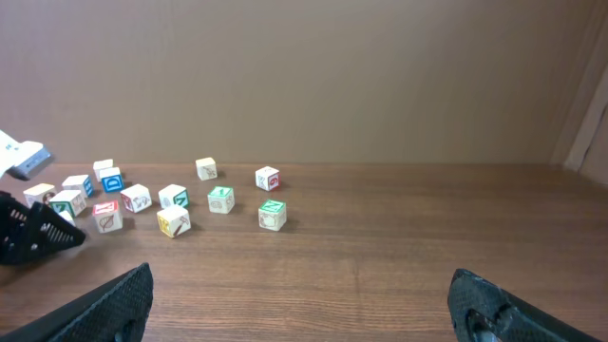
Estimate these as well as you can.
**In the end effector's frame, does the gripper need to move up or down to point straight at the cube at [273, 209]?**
down

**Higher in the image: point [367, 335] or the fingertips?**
the fingertips

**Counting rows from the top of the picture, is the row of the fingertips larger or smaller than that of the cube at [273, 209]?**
larger

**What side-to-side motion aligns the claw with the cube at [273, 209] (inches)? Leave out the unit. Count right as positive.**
-1.6

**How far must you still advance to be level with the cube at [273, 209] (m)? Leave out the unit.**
0.292

